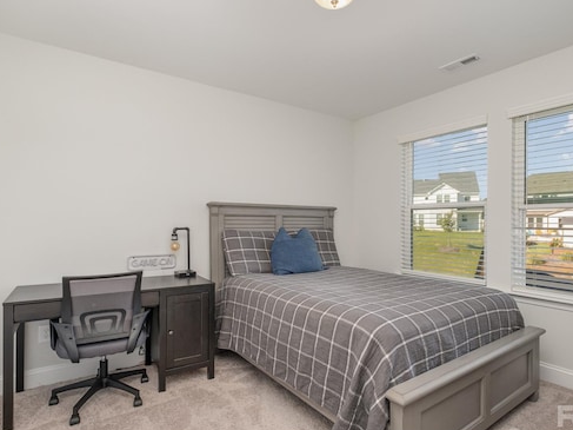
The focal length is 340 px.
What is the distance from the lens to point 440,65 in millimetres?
2794

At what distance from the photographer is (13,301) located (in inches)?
82.1

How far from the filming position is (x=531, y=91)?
8.74 ft

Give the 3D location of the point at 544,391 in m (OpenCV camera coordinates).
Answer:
(1.85, 1.27, 2.35)

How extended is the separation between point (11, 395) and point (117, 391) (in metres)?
0.62

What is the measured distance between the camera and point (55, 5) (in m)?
2.21

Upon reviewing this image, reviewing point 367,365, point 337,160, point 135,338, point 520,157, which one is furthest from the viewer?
point 337,160

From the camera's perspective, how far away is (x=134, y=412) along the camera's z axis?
219cm

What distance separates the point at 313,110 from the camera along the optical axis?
4.01 metres

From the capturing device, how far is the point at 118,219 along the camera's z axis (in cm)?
289

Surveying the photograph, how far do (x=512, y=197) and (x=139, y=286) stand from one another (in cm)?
293

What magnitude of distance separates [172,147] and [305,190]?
59.7 inches

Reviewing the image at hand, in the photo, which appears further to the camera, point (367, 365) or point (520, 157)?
point (520, 157)

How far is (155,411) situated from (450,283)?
2273 mm

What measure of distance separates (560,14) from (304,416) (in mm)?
2975

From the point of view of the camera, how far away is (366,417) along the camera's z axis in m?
1.62

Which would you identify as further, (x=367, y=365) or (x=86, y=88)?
(x=86, y=88)

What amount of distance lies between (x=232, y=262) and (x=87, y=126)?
62.5 inches

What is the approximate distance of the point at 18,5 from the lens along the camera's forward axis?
2.23 metres

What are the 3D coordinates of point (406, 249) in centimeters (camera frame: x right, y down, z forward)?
(130, 37, 366)

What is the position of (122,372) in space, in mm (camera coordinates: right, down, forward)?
(-1201, 1167, 2577)

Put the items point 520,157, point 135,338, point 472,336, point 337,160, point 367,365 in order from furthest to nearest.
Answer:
point 337,160 → point 520,157 → point 135,338 → point 472,336 → point 367,365

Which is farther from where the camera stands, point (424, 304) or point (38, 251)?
point (38, 251)
